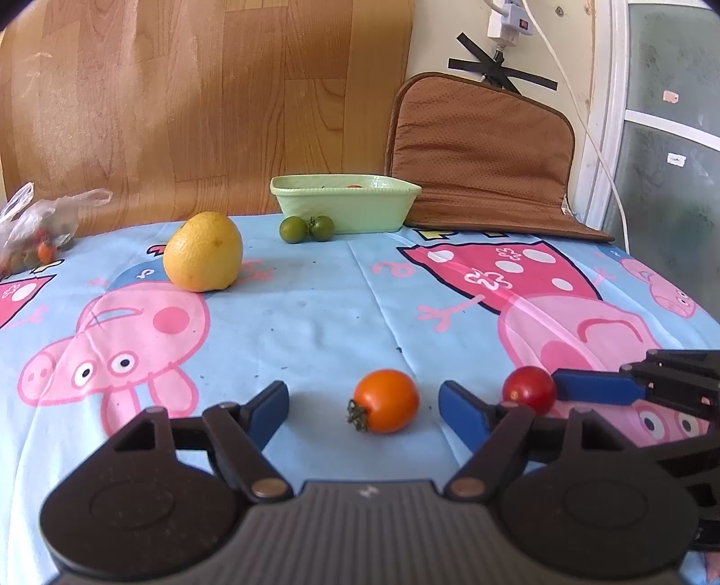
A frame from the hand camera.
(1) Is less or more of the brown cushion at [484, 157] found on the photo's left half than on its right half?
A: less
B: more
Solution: A
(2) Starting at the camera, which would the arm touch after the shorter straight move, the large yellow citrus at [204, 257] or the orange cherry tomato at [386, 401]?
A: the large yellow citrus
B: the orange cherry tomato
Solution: B
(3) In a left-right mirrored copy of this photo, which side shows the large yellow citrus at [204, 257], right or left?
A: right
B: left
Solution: A
